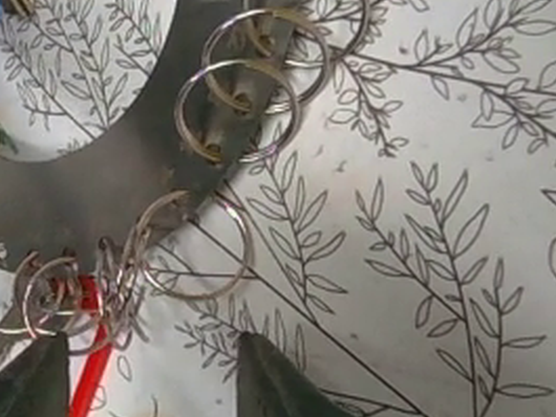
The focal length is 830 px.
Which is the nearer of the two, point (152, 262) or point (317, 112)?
point (317, 112)

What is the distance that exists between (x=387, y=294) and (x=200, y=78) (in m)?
0.056

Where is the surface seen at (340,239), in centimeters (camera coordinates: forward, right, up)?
(15.7, 1.1, -0.6)

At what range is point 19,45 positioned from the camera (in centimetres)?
19.5

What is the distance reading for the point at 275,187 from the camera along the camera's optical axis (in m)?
0.163

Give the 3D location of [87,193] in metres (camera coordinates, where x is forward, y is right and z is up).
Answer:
(0.187, -0.044, 0.003)

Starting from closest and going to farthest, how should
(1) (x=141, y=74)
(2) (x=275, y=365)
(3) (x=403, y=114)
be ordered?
1. (2) (x=275, y=365)
2. (3) (x=403, y=114)
3. (1) (x=141, y=74)

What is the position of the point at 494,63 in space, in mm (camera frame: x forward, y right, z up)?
(140, 34, 23)

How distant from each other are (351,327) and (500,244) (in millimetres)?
32

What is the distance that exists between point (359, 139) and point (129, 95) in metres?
0.055

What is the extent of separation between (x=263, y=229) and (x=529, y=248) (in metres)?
0.050

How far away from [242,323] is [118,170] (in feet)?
0.144

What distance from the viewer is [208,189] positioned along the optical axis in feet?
0.557

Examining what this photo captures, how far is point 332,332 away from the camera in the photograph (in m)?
0.160

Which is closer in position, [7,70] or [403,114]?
[403,114]

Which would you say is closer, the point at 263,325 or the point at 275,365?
the point at 275,365

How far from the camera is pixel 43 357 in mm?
123

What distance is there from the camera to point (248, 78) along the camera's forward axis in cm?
16.2

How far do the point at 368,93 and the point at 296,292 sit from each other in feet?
0.132

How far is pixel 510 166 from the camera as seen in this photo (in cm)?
14.0

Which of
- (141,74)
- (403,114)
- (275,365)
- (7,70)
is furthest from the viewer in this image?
(7,70)

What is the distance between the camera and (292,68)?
6.23 inches

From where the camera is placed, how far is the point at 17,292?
200 mm
